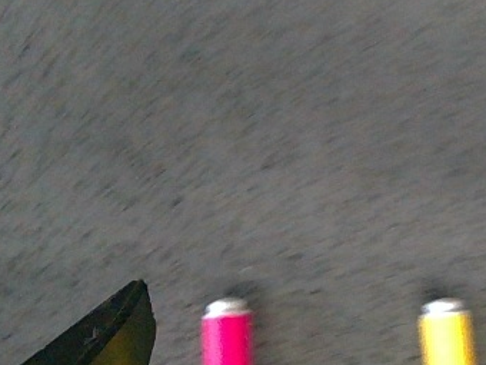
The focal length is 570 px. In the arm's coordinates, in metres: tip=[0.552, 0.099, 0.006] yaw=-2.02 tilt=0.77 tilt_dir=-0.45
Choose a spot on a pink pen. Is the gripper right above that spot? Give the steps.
Pink pen: at (229, 317)
Spot straight below the gripper: (350, 307)
Gap right in the picture ~ -0.040 m
Gap up in the picture ~ -0.004 m
Picture right, in the arm's axes = (cos(yaw), sin(yaw)) = (cos(-2.02), sin(-2.02)) = (-0.434, -0.901)
Picture up, in the arm's axes = (-sin(yaw), cos(yaw)) = (0.901, -0.434)
Move = gap right * picture right + gap up * picture up = -0.040 * (-0.434, -0.901) + (-0.004) * (0.901, -0.434) = (0.014, 0.038) m
Goal = tip + move = (0.552, 0.099) + (0.014, 0.038) = (0.566, 0.137) m
Length of the move = sqrt(0.014**2 + 0.038**2) = 0.040 m
Lined up (within 0.02 m)? 0.040 >= 0.02, so no
